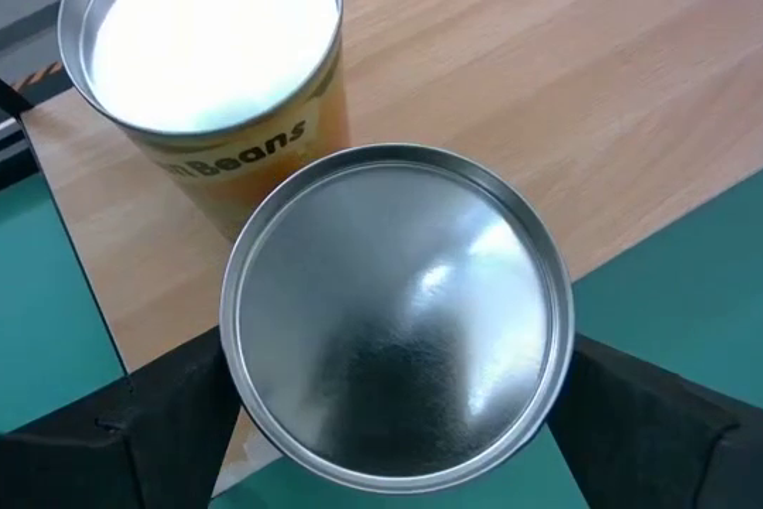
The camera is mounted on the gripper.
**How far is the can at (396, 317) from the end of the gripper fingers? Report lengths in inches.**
1.0

